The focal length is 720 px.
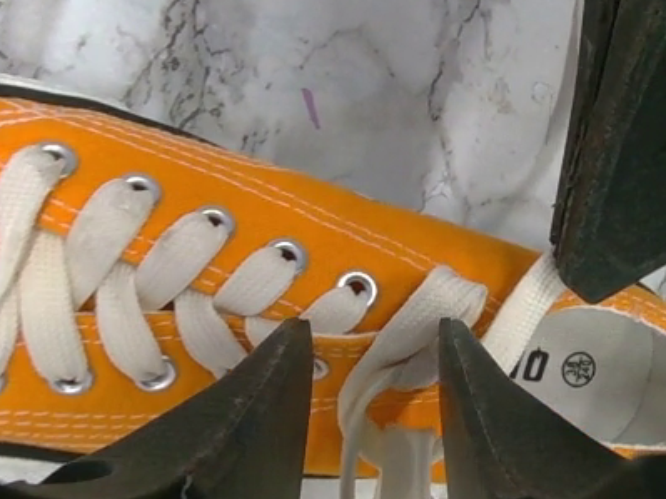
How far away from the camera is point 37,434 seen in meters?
0.164

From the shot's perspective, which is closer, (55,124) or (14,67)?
(55,124)

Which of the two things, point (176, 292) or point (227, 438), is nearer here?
point (227, 438)

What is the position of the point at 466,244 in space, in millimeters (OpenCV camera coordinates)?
(31, -1, 165)

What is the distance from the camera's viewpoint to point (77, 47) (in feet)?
0.638

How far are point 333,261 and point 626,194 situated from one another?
6.3 cm

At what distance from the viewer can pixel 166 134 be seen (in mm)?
165

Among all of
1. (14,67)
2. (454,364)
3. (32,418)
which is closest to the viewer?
(454,364)

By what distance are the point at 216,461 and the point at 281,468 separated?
28 millimetres

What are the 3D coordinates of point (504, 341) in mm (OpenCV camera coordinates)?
(37, 19, 151)

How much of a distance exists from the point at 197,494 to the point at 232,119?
152mm

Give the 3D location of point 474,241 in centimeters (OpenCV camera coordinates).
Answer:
(3.4, -0.2, 16.8)

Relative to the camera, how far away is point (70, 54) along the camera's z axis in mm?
194

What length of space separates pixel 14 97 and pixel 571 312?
0.153 m

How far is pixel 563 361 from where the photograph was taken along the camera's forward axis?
213 millimetres

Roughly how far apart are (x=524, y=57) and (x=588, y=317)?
3.39 inches

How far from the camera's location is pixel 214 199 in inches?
6.24

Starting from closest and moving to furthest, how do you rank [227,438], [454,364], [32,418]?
1. [227,438]
2. [454,364]
3. [32,418]

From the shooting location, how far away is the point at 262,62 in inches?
8.15

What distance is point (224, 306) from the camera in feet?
0.507

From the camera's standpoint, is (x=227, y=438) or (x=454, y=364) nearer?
(x=227, y=438)

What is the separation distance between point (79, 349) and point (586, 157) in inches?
4.25

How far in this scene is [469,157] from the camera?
0.225 m
